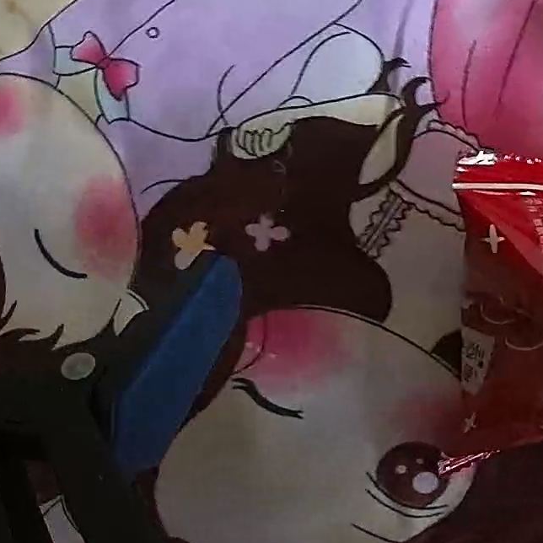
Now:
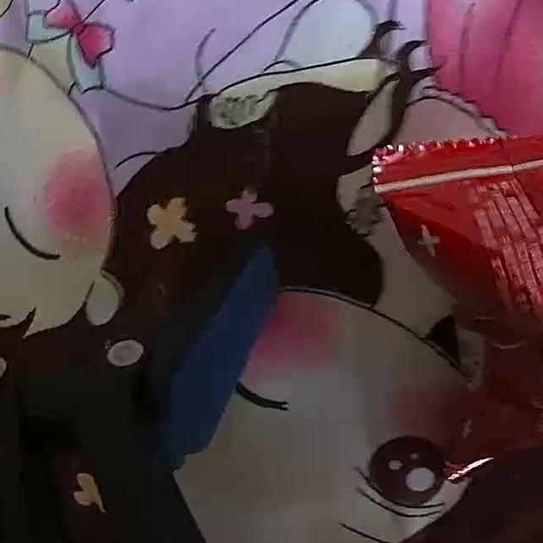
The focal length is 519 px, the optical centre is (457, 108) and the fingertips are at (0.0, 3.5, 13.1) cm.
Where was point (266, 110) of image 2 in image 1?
[283, 142]
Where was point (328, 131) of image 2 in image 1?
[340, 162]
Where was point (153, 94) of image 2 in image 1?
[177, 126]
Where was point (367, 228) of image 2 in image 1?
[376, 251]
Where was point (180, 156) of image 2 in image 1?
[201, 184]
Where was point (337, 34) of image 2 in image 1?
[348, 71]
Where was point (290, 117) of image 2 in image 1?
[304, 149]
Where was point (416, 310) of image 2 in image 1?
[424, 325]
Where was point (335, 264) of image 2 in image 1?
[346, 284]
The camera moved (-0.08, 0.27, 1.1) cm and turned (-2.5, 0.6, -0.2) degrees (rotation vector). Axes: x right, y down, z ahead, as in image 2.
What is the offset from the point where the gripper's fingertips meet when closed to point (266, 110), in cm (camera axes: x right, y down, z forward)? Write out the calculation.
Match in image 1: (283, 142)
Lens distortion: too large to triangulate
Estimated depth ~ 12.7 cm
Right of the camera ~ -4.9 cm
Down from the camera ~ 0.0 cm
From the fingertips = (right, down, depth) - fingertips = (-4.9, 0.0, 12.7) - (0.0, 3.5, 13.1) = (-4.9, -3.5, -0.4) cm
Between the fingers? no
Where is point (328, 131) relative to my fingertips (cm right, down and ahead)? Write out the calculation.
Match in image 1: (340, 162)
Lens distortion: small
With the camera's turn undone = (340, 162) rotated by (2.5, -0.6, 0.2) degrees = (335, 139)
Shift in y = 139 - 131 = 8 px, too small to triangulate
Estimated depth ~ 13.1 cm
Right of the camera = (x - centre x) * depth / focal length = (328 - 457) * 13.1 / 519 = -3.3 cm
Down from the camera = (y - centre y) * depth / focal length = (131 - 108) * 13.1 / 519 = 0.6 cm
From the fingertips = (right, down, depth) - fingertips = (-3.3, 0.6, 13.1) - (0.0, 3.5, 13.1) = (-3.3, -2.9, 0.0) cm
Between the fingers? no
